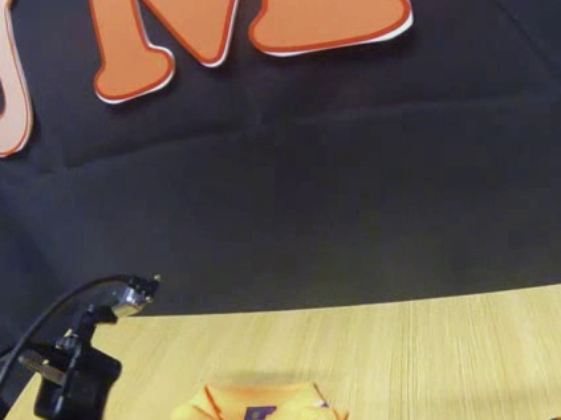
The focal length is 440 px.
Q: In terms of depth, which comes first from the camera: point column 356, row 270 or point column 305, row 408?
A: point column 305, row 408
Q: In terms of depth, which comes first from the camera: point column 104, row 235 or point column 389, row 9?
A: point column 389, row 9
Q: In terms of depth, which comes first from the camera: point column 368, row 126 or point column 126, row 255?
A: point column 368, row 126
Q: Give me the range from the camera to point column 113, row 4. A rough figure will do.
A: 41 cm
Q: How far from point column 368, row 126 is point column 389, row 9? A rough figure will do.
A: 14 cm
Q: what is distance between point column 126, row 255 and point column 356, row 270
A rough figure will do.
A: 37 cm
